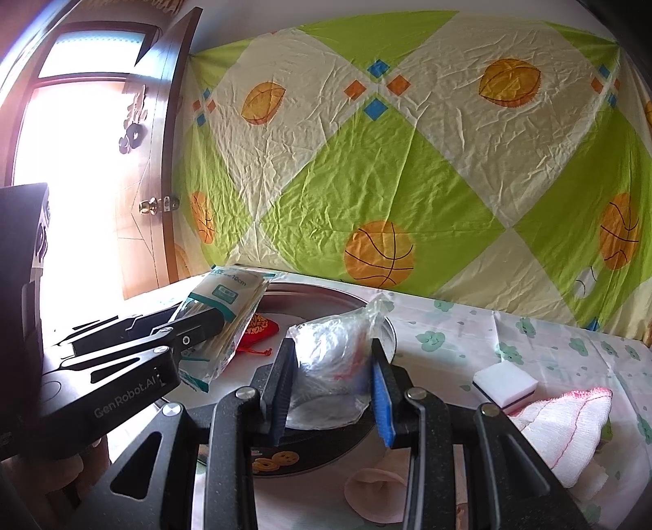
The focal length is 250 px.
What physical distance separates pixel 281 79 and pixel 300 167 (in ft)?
0.825

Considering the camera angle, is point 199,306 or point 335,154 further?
point 335,154

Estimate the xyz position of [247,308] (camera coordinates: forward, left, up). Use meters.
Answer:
(0.183, 0.061, -0.021)

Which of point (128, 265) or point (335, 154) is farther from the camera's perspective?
point (128, 265)

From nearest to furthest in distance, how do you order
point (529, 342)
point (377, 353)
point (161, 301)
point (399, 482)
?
1. point (377, 353)
2. point (399, 482)
3. point (529, 342)
4. point (161, 301)

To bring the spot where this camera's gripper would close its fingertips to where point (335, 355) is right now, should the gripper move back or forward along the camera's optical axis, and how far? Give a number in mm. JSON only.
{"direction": "back", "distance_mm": 30}

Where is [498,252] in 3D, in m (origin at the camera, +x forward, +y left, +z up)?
(0.383, -0.314, 0.051)

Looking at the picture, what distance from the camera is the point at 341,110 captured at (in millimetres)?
421

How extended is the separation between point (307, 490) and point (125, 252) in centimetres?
136.7

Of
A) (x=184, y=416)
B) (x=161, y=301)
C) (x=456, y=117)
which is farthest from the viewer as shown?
(x=161, y=301)

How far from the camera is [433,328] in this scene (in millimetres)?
369

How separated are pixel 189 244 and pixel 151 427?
35.83 inches

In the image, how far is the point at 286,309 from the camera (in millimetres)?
377

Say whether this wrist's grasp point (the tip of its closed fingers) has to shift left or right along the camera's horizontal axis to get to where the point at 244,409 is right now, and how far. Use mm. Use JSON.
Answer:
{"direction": "left", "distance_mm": 27}

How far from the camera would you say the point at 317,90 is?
426 millimetres

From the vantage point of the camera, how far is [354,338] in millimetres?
102

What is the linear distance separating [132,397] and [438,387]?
0.272m

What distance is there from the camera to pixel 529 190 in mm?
310

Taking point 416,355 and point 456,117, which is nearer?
point 416,355

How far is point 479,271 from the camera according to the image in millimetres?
414

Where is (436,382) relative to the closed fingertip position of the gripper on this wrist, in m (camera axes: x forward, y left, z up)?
(0.118, -0.120, -0.078)

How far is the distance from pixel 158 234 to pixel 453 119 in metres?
0.939

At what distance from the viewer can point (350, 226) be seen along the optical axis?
49.1 cm

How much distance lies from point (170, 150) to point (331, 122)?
2.055 ft

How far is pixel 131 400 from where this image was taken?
0.062 m

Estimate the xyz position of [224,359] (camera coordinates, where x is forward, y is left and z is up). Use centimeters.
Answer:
(15.0, 6.9, -5.2)

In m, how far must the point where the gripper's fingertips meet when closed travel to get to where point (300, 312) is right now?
0.250
